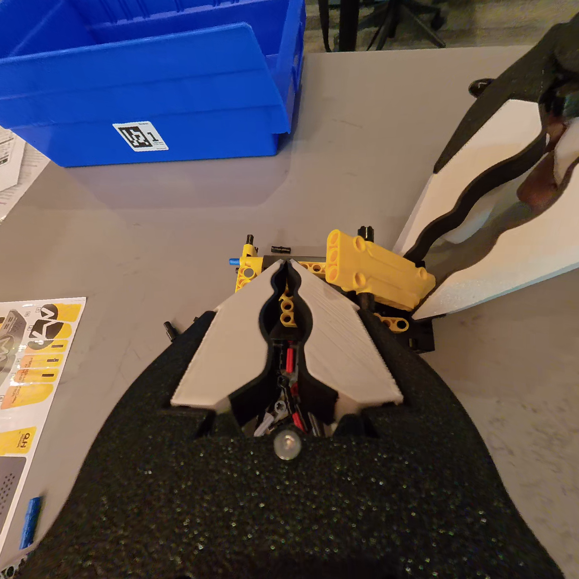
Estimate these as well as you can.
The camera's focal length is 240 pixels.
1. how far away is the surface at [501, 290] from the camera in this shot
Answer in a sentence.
Measured from the camera, the surface at [501, 290] is 10.2 centimetres away.
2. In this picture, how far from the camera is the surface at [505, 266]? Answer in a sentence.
Relative to the camera, the surface at [505, 266] sits at a depth of 9.9 centimetres.
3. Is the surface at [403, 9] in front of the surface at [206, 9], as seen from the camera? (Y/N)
N
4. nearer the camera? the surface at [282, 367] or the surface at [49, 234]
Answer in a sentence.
Depth-wise, of the surface at [282, 367] and the surface at [49, 234], the nearer is the surface at [282, 367].
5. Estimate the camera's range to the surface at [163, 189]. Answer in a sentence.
The camera sees the surface at [163, 189] at a depth of 25.3 centimetres.
